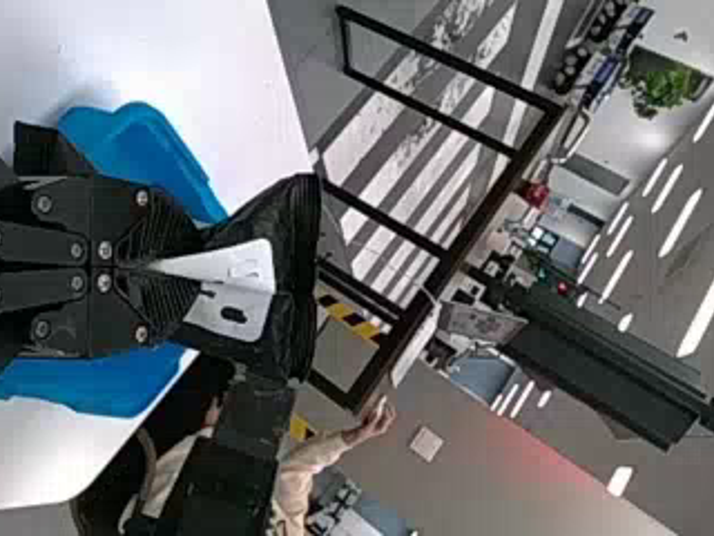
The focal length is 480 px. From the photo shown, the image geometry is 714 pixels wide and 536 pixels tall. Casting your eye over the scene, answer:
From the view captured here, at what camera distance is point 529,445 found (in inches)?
93.24

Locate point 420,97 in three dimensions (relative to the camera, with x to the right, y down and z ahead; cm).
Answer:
(41.0, -110.7, 311.7)

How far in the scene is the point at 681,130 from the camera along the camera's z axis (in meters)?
7.901

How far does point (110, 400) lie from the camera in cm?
50.8

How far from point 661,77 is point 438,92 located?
634.5 cm

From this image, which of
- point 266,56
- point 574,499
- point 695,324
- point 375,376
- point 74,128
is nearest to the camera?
point 74,128

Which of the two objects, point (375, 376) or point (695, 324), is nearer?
point (375, 376)

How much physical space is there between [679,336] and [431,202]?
8.938ft

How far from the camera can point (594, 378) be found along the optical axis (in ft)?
5.535

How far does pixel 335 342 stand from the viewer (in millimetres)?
2655

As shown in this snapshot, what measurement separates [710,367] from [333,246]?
10.808 feet

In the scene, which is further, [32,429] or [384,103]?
[384,103]

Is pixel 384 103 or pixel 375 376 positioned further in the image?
pixel 384 103

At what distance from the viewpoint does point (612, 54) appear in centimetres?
722.3

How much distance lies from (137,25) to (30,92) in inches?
3.93

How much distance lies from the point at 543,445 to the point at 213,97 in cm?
238.7

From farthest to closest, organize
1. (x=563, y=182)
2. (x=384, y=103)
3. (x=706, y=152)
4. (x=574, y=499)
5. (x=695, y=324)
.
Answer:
(x=563, y=182), (x=706, y=152), (x=695, y=324), (x=384, y=103), (x=574, y=499)

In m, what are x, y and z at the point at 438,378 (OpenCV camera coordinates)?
(0.432, 0.587, 2.571)

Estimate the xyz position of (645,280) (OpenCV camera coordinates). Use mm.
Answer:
(3735, 158, 6236)

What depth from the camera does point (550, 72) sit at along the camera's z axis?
679.5 cm

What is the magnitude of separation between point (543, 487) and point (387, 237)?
8.160ft

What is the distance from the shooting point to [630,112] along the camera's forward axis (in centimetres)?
807.3

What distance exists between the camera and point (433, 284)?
4.617 ft
